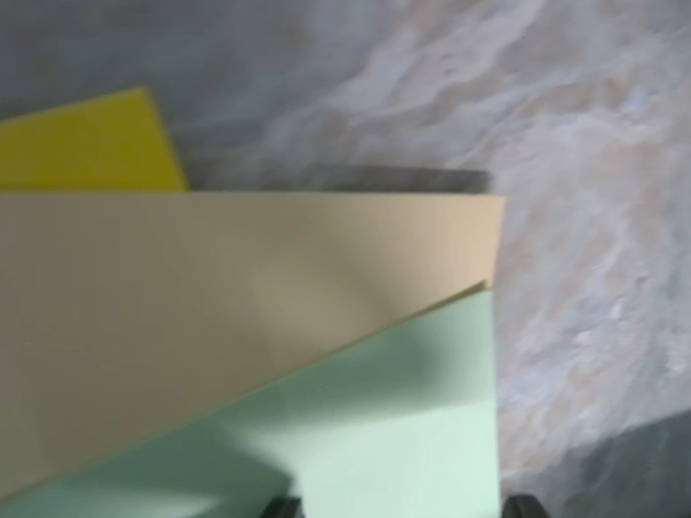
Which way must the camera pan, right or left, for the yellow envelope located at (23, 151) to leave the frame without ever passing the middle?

Right

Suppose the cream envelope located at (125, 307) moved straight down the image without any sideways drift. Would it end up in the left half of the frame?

Yes

